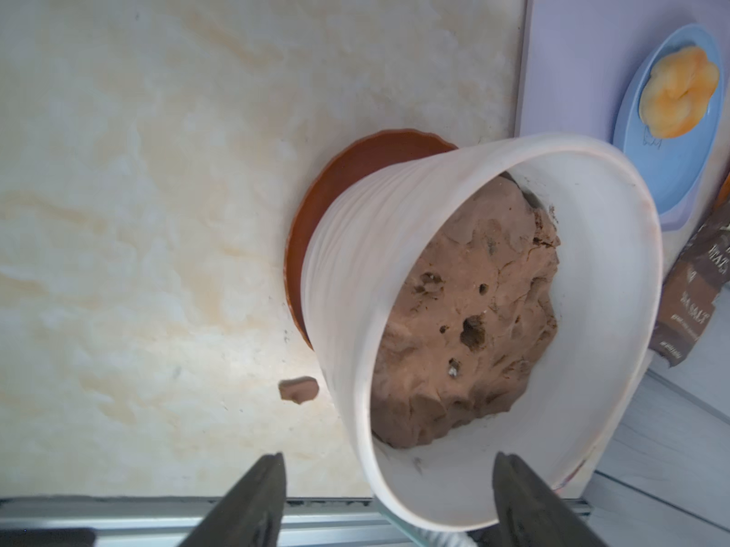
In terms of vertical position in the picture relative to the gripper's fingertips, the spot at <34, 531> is further down.
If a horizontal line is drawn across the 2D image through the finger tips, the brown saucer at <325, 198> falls above it.
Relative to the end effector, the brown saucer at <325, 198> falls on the left.
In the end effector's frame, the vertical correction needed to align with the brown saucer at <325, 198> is 1.5 in up.
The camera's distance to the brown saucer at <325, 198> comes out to 9.4 in.
